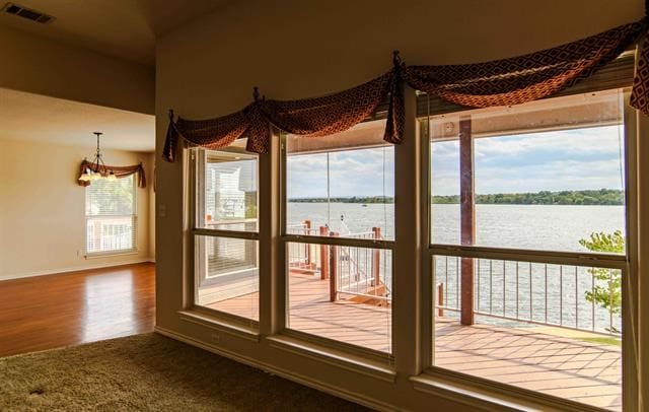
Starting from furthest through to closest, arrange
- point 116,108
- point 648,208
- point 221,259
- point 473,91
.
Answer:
point 116,108, point 221,259, point 473,91, point 648,208

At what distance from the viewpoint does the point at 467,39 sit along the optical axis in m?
2.13

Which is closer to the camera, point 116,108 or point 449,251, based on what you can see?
point 449,251

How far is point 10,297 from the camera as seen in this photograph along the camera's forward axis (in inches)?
217

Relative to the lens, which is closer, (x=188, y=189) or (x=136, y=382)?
(x=136, y=382)

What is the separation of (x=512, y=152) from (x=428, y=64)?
2.33 feet

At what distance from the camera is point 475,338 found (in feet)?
7.77

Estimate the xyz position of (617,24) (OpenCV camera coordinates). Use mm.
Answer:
(1328, -821, 1731)

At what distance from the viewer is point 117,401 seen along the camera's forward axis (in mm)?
2584

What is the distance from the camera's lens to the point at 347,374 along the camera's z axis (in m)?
2.62

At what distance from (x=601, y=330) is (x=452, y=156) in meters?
1.20

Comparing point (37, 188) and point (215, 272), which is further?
point (37, 188)

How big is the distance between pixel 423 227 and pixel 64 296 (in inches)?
220

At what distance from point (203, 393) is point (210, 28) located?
3065 mm

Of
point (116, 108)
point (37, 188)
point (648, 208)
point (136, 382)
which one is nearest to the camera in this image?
point (648, 208)

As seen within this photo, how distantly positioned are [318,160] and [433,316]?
56.0 inches

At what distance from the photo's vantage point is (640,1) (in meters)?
1.68

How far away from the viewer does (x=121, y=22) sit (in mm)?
3662

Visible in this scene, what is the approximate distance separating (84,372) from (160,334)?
0.94 metres

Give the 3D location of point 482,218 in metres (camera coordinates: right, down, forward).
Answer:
(0.94, 0.08, 2.26)

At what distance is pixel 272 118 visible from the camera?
2.89 meters

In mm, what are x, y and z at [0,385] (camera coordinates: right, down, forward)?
(-2387, 1318, 2811)

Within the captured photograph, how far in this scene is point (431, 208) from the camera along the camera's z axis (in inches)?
94.5
